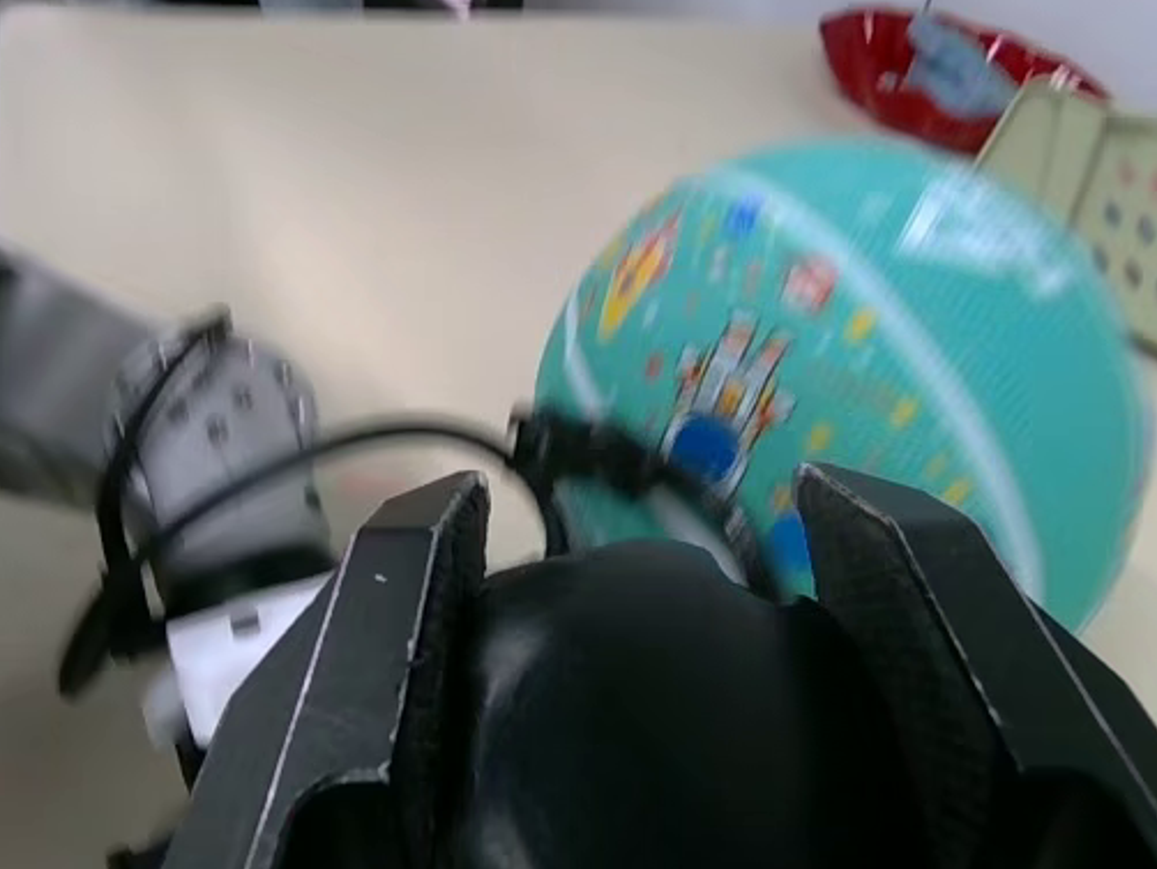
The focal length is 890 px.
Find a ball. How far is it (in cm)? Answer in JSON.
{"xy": [853, 305], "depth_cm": 19.6}
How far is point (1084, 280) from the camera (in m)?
0.209
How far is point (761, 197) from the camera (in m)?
0.224
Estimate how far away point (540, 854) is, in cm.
6.4
